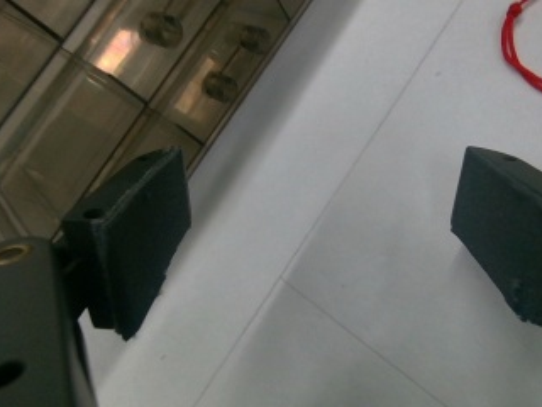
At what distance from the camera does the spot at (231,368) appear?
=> The spot at (231,368) appears at a camera distance of 131 mm.
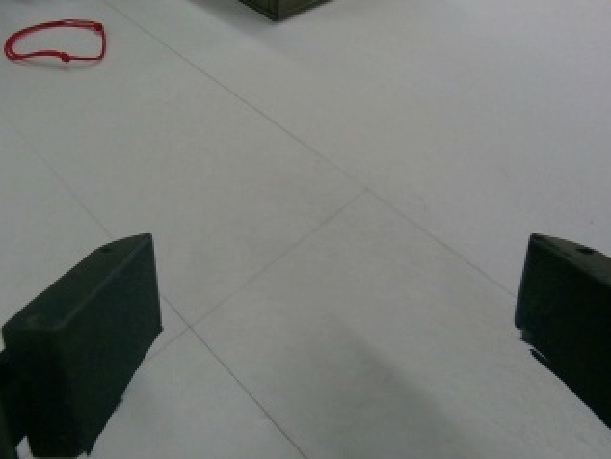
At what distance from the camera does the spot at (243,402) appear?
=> The spot at (243,402) appears at a camera distance of 126 mm.
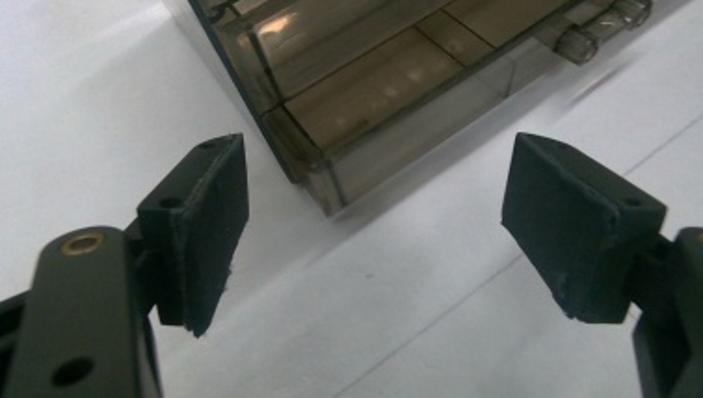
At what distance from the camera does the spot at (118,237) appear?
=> The spot at (118,237) appears at a camera distance of 70 mm.
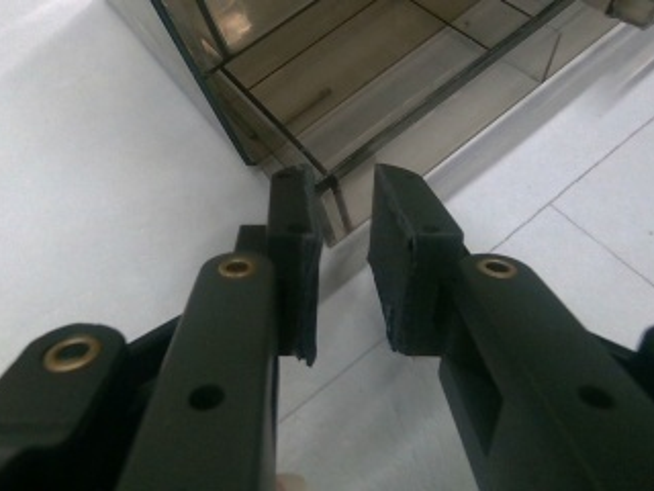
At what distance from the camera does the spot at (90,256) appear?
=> The spot at (90,256) appears at a camera distance of 136 mm.
